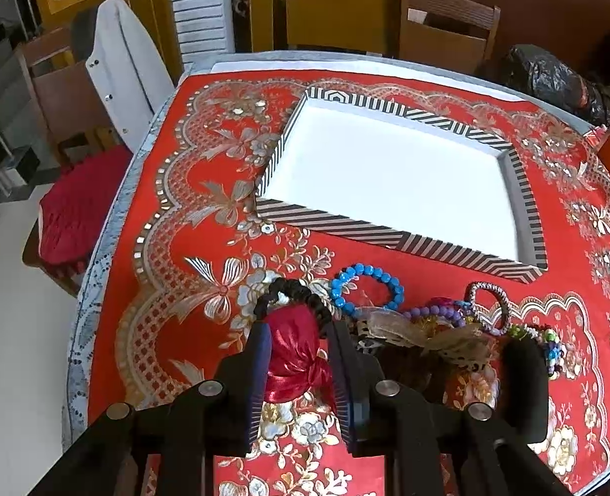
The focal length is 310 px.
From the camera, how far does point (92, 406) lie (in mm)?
206

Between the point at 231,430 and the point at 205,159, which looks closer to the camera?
the point at 231,430

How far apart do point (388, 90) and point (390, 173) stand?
229 millimetres

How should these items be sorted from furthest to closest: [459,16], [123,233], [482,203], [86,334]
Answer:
[459,16] → [482,203] → [123,233] → [86,334]

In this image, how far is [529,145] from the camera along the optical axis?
0.449 m

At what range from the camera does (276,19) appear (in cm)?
86.1

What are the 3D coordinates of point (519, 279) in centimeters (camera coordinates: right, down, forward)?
(24.8, 3.6, 29.0)

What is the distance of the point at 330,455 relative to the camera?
206 mm

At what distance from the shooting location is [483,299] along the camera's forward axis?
284mm

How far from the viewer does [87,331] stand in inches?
9.63

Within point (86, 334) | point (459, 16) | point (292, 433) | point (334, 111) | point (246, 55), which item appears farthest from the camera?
point (459, 16)

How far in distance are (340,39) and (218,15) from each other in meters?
0.441

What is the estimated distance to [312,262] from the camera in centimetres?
29.8

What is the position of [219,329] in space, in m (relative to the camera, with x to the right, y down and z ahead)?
(-0.076, 0.072, 0.259)

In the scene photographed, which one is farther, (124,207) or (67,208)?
(67,208)

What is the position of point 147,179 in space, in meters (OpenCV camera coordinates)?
(-0.199, -0.088, 0.347)

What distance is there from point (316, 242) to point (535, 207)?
289mm

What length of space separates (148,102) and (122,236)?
66.2cm

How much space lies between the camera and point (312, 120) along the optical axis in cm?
41.3

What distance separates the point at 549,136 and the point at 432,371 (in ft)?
1.971

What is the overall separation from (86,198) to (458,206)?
94.5cm

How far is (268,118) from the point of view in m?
0.419
